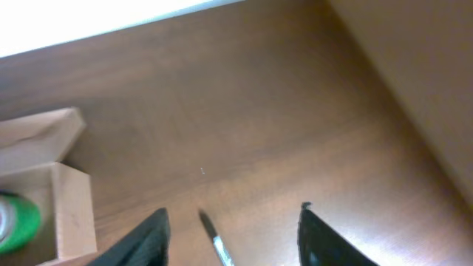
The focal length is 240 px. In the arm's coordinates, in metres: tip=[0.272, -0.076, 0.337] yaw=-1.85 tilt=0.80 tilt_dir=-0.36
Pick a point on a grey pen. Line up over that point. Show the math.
Grey pen: pixel (214, 236)
Going straight down, the gripper lands at: (219, 224)
Gap right in the image ≈ -0.008 m
Gap up in the image ≈ -0.020 m
Image right, in the arm's axes = (cos(yaw), sin(yaw)) = (cos(-1.85), sin(-1.85)) = (-0.276, -0.961)
Image up, in the arm's axes = (-sin(yaw), cos(yaw)) = (0.961, -0.276)
Move = gap right * image right + gap up * image up = -0.008 * (-0.276, -0.961) + (-0.020) * (0.961, -0.276) = (-0.017, 0.013) m
New position = tip + move = (0.272, -0.076) + (-0.017, 0.013) = (0.255, -0.063) m
Length of the move = sqrt((-0.017)^2 + 0.013^2) = 0.021 m
Lined up before moving (within 0.02 m)? 0.021 >= 0.02, so no
